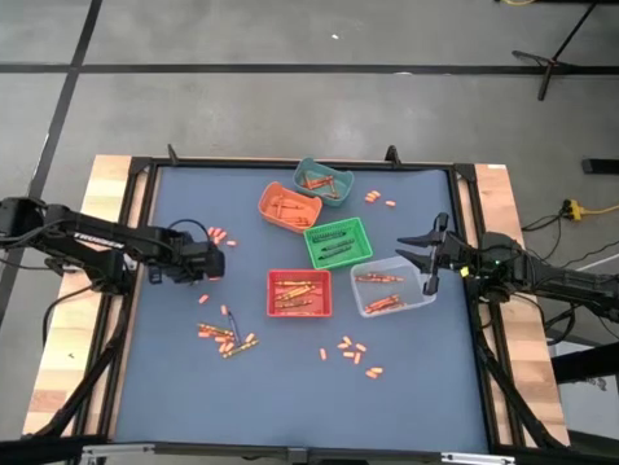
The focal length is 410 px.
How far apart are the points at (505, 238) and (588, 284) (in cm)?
21.6
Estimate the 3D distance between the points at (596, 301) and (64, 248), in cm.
111.2
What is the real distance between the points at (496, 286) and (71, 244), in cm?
90.0
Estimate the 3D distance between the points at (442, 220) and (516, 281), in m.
0.19
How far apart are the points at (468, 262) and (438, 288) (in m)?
0.09
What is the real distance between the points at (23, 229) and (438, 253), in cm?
79.9
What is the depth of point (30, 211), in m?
0.72
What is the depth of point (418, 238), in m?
0.91
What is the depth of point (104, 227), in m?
0.75
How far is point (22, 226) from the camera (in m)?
0.70
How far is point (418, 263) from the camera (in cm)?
91.9
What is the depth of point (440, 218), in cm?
90.7
